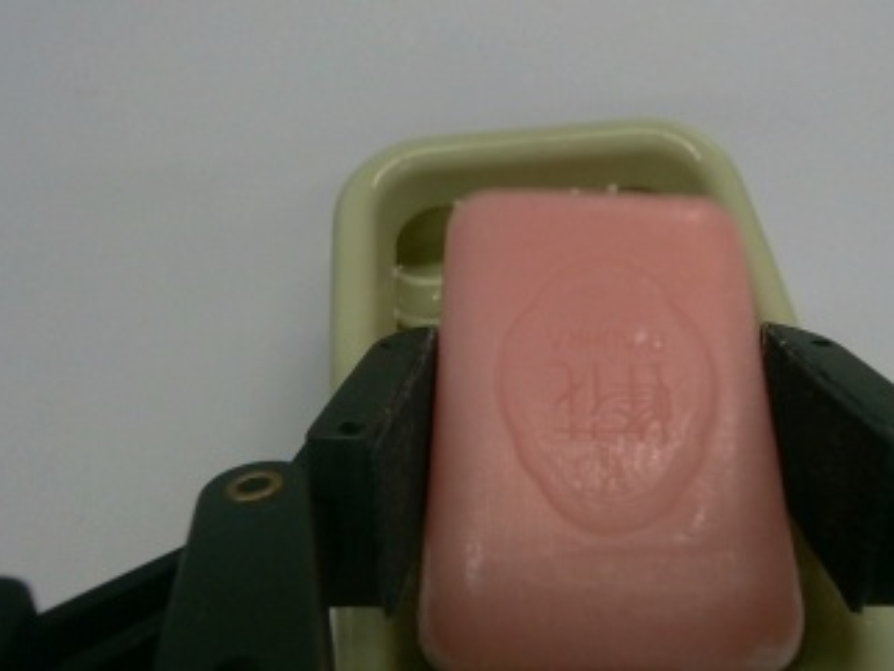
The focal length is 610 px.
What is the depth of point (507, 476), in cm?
7.8
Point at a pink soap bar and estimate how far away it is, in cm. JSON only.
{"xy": [610, 552], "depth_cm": 7.5}
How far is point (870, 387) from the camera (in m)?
0.076
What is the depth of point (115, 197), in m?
0.160
